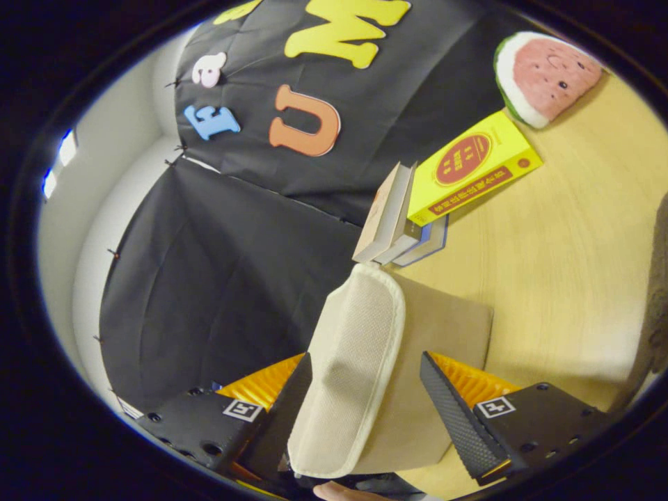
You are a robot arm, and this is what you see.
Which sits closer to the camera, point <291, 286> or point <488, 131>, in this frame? point <488, 131>
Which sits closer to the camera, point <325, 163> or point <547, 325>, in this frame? point <547, 325>
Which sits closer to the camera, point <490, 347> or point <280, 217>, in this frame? point <490, 347>
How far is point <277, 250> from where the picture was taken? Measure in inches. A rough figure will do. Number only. 41
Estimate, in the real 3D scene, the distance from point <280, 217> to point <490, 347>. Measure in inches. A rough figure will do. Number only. 42
